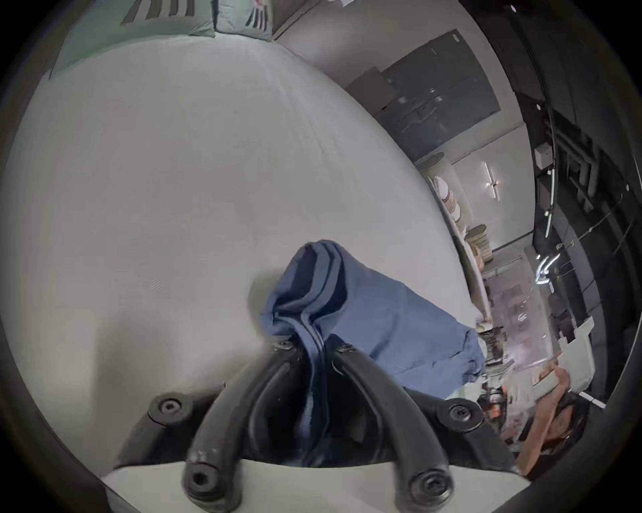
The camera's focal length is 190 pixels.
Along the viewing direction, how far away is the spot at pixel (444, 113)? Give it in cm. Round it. About 182 centimeters
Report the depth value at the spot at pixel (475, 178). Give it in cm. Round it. About 256 centimeters
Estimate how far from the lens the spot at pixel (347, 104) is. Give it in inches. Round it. About 24 inches
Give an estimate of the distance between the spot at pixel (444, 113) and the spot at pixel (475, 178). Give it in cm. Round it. About 144 centimeters
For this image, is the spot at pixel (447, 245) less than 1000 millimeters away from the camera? Yes
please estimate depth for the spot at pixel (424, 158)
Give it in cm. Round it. About 254 centimeters
